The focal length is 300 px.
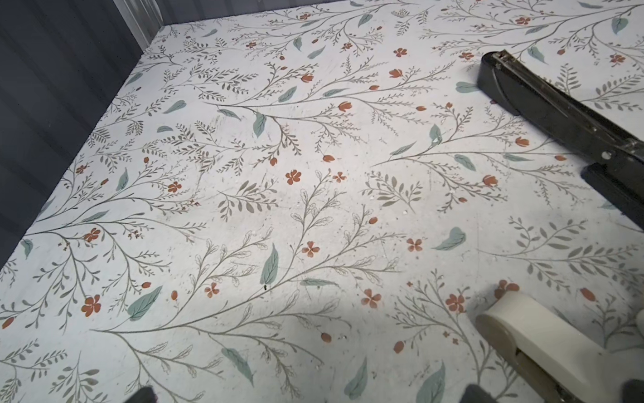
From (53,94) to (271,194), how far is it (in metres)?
0.352

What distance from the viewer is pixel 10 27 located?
0.359 meters

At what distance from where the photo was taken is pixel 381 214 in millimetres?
265

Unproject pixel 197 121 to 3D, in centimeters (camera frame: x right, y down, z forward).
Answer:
(-15.3, -9.0, 37.6)

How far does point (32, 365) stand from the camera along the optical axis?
0.739ft

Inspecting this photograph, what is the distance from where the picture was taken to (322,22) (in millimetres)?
465

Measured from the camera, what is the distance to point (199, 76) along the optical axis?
0.432 m

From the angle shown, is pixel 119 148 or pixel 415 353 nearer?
pixel 415 353

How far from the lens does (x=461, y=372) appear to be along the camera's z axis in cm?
19.0

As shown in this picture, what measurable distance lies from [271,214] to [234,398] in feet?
0.468

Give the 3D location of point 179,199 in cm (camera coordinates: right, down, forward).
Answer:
(-14.6, -0.1, 30.7)

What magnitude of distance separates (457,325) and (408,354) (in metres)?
0.039

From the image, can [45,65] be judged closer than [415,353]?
No

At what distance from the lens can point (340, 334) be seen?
211 mm

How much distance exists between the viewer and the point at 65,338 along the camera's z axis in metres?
0.235

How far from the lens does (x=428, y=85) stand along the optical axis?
0.352 metres

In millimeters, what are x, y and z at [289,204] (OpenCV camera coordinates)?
(-31, 4, 284)

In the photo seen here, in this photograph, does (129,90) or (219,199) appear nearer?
(219,199)

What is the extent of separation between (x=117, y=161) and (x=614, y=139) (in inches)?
18.64

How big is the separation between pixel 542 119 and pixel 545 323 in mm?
186

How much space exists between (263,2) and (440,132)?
0.413 meters

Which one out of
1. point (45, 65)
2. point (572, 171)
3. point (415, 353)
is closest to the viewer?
point (415, 353)

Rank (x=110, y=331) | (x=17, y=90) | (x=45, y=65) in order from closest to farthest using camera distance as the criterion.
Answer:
(x=110, y=331) < (x=17, y=90) < (x=45, y=65)
